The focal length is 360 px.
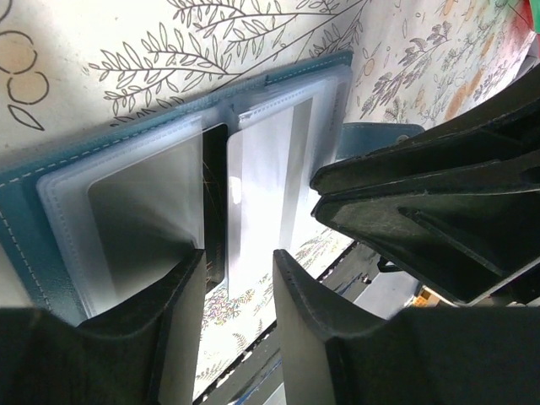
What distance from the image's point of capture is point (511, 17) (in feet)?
1.180

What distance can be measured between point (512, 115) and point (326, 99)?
0.246 feet

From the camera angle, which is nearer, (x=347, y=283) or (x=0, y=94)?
(x=0, y=94)

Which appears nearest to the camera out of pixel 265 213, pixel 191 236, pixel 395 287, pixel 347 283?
pixel 191 236

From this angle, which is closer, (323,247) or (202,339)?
(202,339)

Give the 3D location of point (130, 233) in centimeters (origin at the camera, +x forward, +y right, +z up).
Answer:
(11.1, -4.4, -1.0)

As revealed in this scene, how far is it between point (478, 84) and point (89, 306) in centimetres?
42.2

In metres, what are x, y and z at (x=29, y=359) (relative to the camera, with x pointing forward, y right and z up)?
(0.030, -0.021, -0.014)

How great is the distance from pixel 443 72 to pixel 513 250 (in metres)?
0.188

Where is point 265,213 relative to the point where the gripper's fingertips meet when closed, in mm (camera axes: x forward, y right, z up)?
(16, 10, 16)

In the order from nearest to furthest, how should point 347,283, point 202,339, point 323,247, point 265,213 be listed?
1. point 265,213
2. point 202,339
3. point 323,247
4. point 347,283

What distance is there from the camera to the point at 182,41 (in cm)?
10.6

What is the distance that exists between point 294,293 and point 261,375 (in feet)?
0.815

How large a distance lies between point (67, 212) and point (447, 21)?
263mm

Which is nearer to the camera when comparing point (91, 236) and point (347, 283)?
point (91, 236)

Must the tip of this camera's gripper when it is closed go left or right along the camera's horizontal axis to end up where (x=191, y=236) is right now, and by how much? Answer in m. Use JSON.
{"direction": "left", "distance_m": 0.018}

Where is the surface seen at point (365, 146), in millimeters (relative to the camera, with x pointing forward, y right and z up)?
(197, 51, 30)

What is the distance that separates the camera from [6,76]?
7.6 cm

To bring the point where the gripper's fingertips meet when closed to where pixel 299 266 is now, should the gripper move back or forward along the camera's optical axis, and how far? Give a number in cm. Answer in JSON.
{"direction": "back", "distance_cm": 2.8}

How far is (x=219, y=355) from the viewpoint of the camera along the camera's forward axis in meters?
0.232

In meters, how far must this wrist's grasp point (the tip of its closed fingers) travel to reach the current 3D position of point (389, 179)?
0.078

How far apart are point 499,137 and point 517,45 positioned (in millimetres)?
372

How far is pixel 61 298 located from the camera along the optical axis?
0.106 metres

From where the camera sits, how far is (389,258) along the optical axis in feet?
0.547

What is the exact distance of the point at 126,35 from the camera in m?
0.092

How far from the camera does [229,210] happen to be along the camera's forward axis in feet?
0.470

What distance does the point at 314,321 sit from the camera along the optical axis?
7.2 cm
